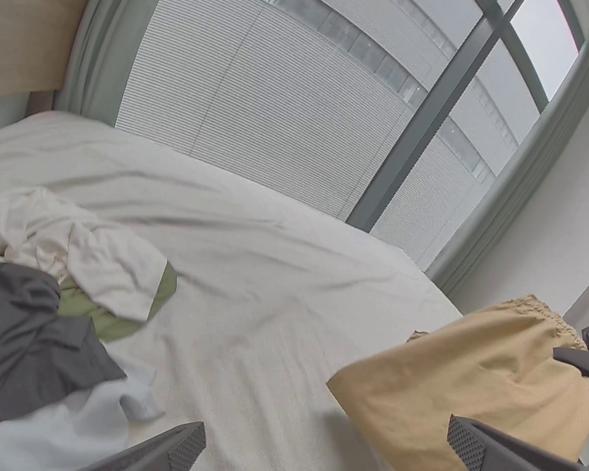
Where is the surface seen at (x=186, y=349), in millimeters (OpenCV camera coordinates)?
(-134, 131, 285)

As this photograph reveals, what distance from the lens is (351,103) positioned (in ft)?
4.20

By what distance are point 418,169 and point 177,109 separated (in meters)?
1.27

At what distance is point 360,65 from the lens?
3.931ft

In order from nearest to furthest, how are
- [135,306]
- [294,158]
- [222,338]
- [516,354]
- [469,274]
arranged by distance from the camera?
[516,354] → [135,306] → [222,338] → [294,158] → [469,274]

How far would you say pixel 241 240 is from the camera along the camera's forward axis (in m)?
0.60

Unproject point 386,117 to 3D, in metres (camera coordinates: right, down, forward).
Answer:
(0.487, -0.664, 1.366)

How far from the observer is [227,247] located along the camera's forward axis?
0.54 m

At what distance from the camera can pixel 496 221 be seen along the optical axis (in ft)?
5.20

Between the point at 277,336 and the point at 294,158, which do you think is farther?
the point at 294,158

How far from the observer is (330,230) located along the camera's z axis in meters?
1.09

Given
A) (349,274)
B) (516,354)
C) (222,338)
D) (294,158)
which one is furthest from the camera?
(294,158)

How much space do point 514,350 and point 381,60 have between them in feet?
4.80

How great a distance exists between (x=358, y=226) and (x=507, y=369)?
4.528 ft

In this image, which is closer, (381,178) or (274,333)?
(274,333)

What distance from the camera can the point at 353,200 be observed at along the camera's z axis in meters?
1.55

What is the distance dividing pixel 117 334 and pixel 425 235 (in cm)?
177.1

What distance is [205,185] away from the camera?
0.82 meters

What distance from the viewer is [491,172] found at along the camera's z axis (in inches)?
61.07

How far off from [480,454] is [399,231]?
1657mm

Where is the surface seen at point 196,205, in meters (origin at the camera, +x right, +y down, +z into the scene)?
(-0.242, -0.080, 0.643)

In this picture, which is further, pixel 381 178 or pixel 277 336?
pixel 381 178

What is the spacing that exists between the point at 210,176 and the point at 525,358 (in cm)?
96.7
